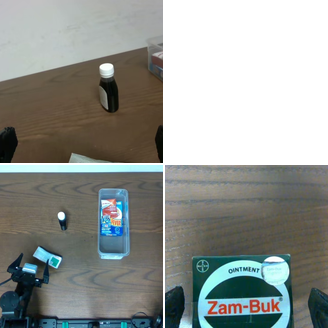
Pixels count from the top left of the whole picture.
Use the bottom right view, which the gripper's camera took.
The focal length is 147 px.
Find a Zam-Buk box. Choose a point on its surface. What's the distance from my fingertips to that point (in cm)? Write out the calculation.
Where the fingertips would meet: at (245, 299), depth: about 9.5 cm
Zam-Buk box: at (243, 301), depth: about 8.6 cm
Forward = object depth - fingertip depth = 8.6 - 9.5 = -0.9 cm
Right of the fingertips: about -0.2 cm
Down from the fingertips: about -0.2 cm
Total distance = sqrt(forward^2 + right^2 + down^2) = sqrt((-0.9)^2 + (-0.2)^2 + (-0.2)^2) = 0.9 cm
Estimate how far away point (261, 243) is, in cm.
11.9
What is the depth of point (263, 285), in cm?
8.8
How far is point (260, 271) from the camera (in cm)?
8.9
